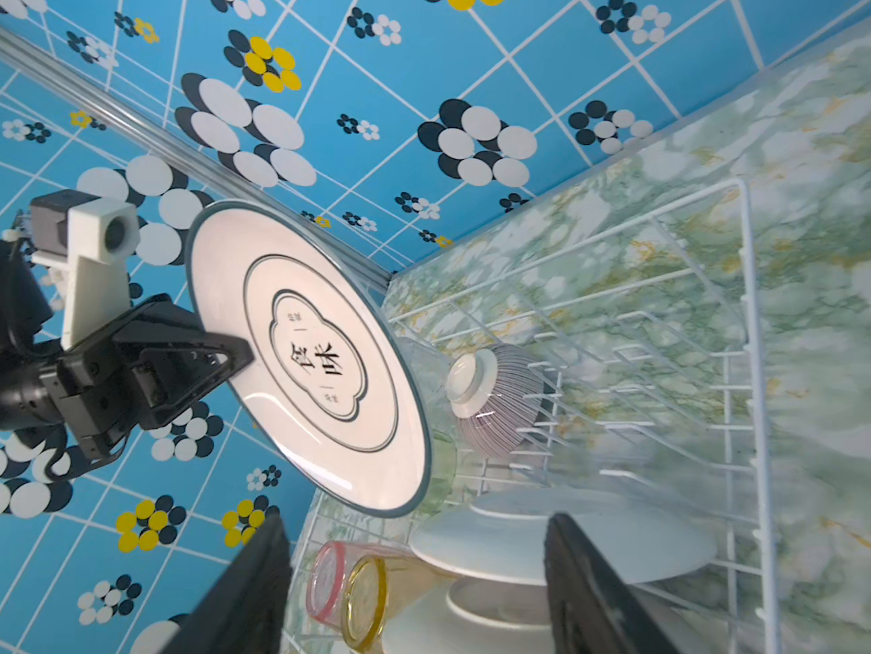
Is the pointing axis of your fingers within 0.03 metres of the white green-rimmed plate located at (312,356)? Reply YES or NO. NO
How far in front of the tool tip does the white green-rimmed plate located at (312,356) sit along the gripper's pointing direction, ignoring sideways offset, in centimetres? 13.6 centimetres more.
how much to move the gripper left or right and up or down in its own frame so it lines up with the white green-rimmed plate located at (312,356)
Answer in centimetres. You'd move 5.1 centimetres to the left and 5.5 centimetres down.
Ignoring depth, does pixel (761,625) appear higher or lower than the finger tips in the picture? Pixel (761,625) is lower in the picture.
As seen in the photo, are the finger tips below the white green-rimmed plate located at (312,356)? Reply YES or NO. YES.
